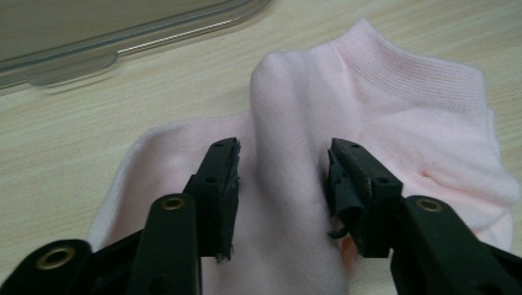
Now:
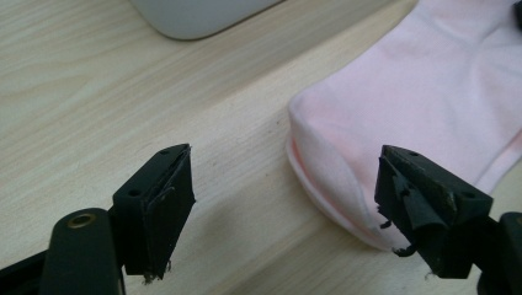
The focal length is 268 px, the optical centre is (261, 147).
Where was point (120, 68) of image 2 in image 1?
out of view
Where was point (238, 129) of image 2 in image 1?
out of view
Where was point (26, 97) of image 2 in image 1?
out of view
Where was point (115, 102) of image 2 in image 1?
[408, 21]
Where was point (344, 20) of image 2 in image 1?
out of view
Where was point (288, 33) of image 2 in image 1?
out of view
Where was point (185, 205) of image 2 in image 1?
on the gripper
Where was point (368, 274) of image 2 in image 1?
out of view
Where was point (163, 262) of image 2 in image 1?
on the gripper
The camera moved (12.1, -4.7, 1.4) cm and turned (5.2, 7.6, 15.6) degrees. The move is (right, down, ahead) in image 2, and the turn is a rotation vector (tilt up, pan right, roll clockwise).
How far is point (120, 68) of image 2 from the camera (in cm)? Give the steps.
Same point in image 1: out of view, so can't triangulate
Depth by eye ≈ 15.5 cm
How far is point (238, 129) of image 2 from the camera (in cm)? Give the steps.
Same point in image 1: out of view, so can't triangulate
Depth by eye ≈ 13.8 cm
